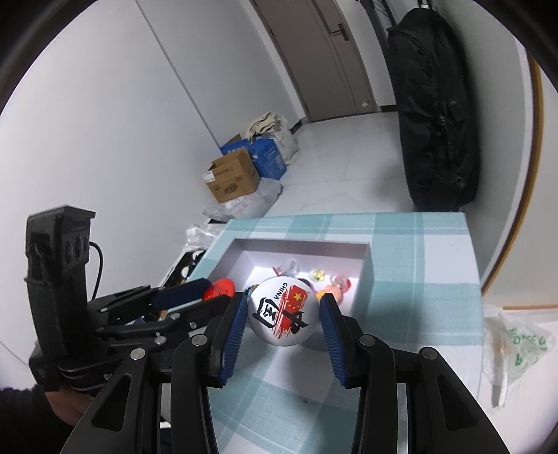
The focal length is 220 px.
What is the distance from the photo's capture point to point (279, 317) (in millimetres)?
112

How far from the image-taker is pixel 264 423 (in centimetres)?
15.9

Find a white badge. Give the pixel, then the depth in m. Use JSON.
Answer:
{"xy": [283, 316], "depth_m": 0.113}

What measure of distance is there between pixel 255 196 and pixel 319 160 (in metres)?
0.608

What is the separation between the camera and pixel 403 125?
0.332 m

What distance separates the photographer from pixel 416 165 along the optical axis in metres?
0.362

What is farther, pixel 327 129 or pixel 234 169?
pixel 327 129

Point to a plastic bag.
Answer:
[516, 342]

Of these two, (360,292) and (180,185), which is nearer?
(360,292)

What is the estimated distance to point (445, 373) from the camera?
4.7cm

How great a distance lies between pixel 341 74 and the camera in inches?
67.04

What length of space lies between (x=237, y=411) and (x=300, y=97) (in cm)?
267.7

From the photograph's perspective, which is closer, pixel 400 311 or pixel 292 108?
pixel 400 311

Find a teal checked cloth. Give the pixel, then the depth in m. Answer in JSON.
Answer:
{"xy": [419, 251], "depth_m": 0.229}

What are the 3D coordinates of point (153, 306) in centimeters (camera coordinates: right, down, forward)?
(-11.7, 5.7, 16.1)

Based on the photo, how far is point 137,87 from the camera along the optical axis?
73.1 cm

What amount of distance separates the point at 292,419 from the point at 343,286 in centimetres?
15.5

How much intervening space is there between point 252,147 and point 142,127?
0.727 metres

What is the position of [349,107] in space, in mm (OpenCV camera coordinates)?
(733, -1502, 1981)

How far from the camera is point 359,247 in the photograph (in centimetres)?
20.5

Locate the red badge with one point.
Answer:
(220, 289)
